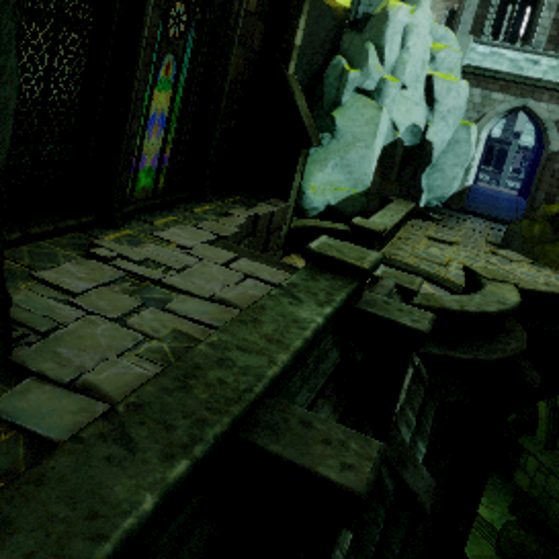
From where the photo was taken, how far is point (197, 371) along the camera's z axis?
5.27 m

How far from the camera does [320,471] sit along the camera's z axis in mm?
5333

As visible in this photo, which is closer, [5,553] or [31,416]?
[5,553]

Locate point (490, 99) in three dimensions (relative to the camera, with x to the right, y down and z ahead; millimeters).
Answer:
(9082, -7946, 28765)

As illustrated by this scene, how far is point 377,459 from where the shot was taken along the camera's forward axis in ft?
18.8

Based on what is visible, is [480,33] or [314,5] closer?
[314,5]

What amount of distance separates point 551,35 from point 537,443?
1666cm

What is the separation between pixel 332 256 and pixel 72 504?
18.5 feet

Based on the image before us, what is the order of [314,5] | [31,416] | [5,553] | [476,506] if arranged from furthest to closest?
1. [314,5]
2. [476,506]
3. [31,416]
4. [5,553]

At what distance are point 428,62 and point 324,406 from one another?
2075 centimetres

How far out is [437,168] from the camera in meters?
27.2

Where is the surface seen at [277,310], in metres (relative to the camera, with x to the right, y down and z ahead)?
(-0.05, 0.29, 6.95)

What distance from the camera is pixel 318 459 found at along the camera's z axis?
5.48 m

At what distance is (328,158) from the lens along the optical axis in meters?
24.0

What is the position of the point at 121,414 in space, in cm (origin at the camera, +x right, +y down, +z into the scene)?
(-107, 88, 445)

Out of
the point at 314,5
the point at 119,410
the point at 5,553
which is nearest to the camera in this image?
the point at 5,553

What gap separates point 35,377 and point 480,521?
1950cm

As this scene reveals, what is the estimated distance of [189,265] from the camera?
31.9 feet

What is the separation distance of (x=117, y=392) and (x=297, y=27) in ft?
36.6

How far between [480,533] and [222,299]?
54.9ft

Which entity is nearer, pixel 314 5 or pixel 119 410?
pixel 119 410

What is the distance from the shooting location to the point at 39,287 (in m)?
7.71

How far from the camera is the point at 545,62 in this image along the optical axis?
92.1 ft
